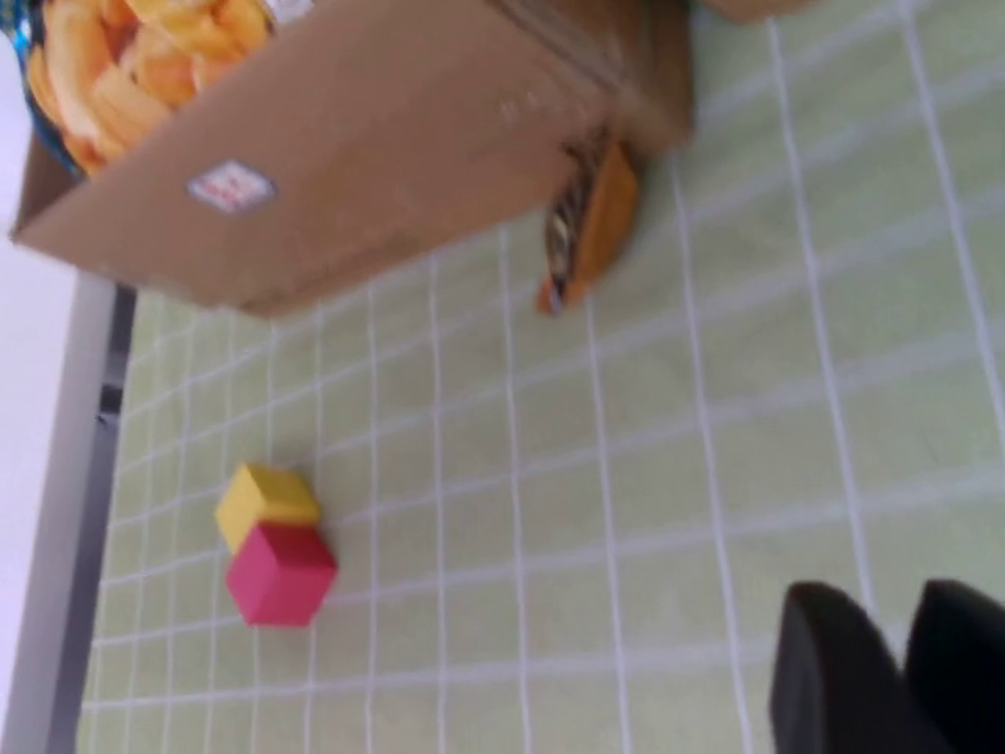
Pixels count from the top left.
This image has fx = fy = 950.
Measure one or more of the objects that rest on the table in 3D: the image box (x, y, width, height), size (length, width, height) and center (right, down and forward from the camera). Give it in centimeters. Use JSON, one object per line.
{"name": "brown wrapped snack", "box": [537, 129, 102, 187], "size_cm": [7.4, 3.0, 3.6], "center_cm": [3.4, -5.7, 38.6]}

